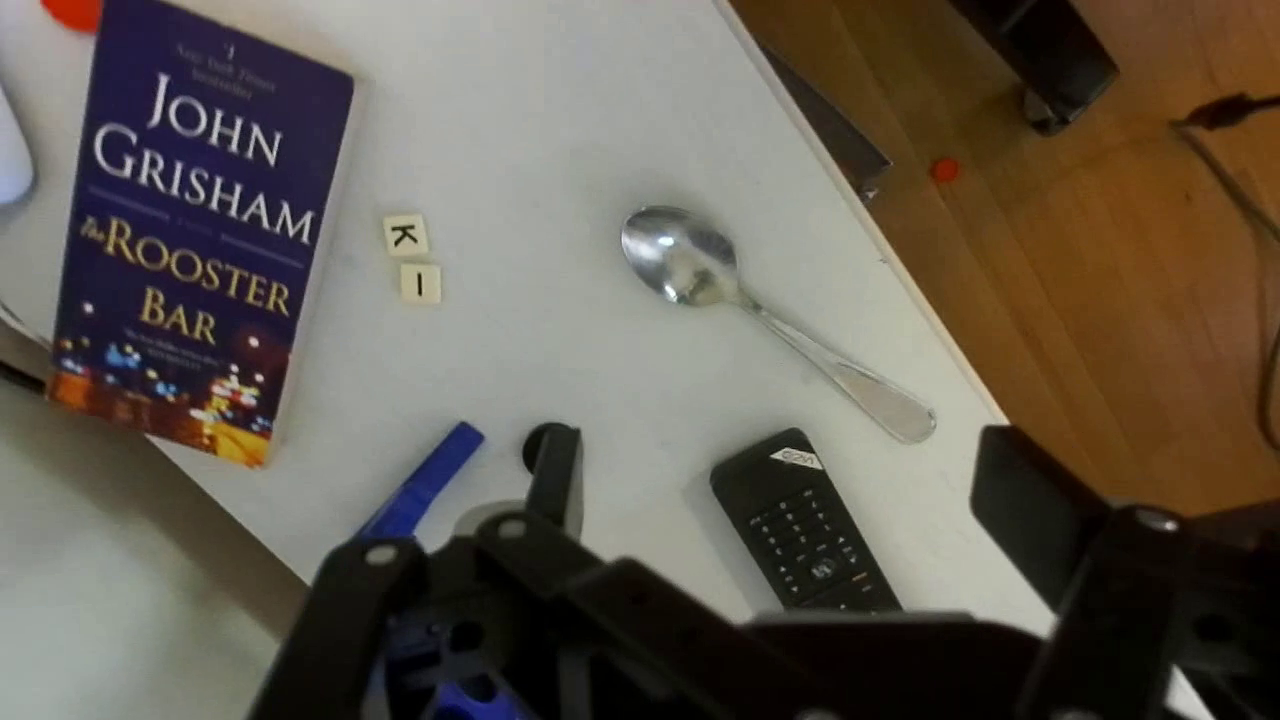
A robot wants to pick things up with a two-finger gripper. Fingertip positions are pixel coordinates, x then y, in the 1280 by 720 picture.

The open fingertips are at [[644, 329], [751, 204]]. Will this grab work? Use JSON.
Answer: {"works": true}

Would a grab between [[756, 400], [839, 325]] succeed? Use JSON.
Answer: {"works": false, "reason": "slips"}

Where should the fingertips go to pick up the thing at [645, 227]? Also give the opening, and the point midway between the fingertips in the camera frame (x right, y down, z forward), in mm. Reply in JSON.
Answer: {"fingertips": [[635, 331], [744, 185]], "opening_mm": 86, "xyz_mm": [21, -49, 350]}

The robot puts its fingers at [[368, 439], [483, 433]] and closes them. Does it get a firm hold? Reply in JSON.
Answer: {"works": false, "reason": "slips"}

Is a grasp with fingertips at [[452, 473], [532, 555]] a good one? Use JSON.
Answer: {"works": false, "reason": "finger_hits_object"}

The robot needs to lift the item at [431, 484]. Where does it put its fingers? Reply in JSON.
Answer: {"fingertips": [[397, 449], [462, 506]]}

